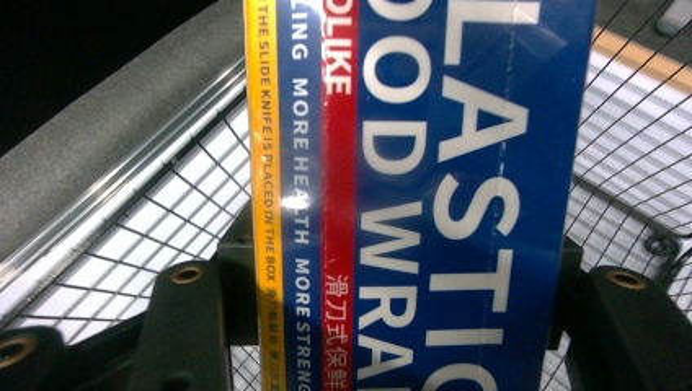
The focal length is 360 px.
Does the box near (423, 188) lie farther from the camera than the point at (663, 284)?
no
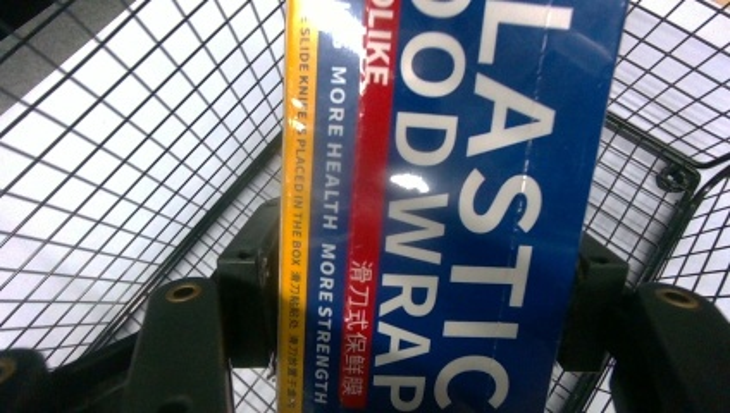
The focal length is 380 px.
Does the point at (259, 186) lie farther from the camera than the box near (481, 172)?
yes
